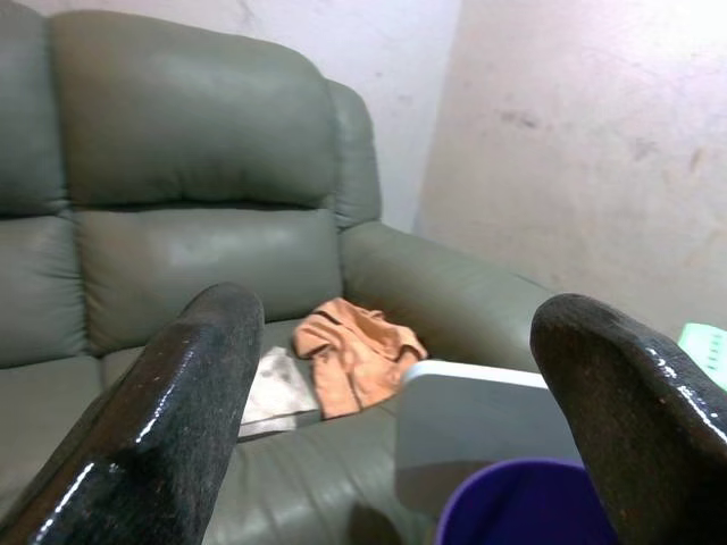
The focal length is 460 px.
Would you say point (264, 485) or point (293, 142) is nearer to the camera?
point (264, 485)

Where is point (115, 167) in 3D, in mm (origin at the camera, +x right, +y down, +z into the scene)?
(-462, -191, 838)

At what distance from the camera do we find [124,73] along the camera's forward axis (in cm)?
82.6

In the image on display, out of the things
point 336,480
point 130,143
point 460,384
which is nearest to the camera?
point 460,384

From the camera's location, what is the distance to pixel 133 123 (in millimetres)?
832

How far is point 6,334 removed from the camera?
783mm

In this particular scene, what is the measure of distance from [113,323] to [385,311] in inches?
20.86

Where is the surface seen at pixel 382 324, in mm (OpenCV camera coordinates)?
(26, 102, 914)

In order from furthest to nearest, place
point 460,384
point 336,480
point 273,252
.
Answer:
point 273,252, point 336,480, point 460,384

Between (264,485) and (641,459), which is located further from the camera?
(264,485)

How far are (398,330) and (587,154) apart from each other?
0.706m

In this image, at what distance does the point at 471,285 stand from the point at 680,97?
62.2cm

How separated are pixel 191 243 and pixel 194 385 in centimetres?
89.2

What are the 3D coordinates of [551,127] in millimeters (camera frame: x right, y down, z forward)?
(492, -392, 1249)

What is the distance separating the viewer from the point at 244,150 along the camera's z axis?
0.925m

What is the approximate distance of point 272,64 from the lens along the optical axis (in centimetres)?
97.9

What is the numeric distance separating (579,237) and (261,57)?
886 millimetres

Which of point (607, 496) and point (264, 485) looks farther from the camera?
point (264, 485)

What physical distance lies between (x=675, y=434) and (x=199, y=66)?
0.987m

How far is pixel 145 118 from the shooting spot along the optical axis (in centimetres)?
83.7

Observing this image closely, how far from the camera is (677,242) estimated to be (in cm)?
102.0

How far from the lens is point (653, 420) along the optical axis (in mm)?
65

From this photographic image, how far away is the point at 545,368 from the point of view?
0.322ft
